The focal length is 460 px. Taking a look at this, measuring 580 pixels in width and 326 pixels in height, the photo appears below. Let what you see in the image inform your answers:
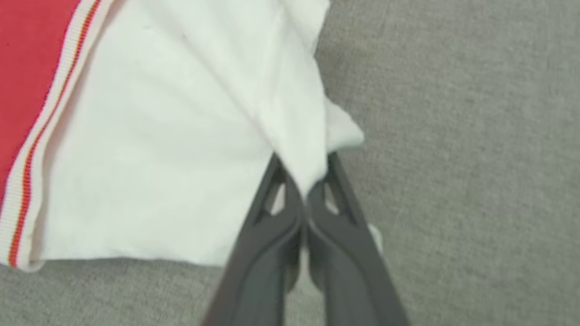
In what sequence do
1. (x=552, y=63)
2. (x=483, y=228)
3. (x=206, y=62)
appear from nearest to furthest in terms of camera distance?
(x=206, y=62), (x=483, y=228), (x=552, y=63)

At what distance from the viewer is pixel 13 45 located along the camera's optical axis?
180 mm

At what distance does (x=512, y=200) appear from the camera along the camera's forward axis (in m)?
0.179

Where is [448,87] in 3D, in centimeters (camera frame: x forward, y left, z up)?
(19.6, -7.0, 3.3)

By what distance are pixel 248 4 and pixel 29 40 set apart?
10.0 cm

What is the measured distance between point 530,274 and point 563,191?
37mm

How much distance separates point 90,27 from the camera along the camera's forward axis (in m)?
0.157

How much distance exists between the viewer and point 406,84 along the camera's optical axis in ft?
0.649

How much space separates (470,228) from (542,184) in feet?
0.117

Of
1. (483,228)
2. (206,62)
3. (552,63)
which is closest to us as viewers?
(206,62)

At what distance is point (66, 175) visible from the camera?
15.7 cm

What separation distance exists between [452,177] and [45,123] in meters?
0.155

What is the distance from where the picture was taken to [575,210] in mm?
176

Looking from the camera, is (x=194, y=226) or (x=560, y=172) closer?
(x=194, y=226)

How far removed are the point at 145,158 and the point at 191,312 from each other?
6.4cm

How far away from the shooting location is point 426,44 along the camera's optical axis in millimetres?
205

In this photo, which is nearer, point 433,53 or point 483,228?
point 483,228

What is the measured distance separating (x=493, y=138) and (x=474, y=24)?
2.33 inches

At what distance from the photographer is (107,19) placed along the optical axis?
15.7 centimetres

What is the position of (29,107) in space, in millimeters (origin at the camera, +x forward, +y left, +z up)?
(169, 98, 21)

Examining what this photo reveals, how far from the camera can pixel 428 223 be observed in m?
0.178

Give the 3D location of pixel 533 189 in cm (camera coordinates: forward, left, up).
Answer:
(18.0, -9.8, -1.0)
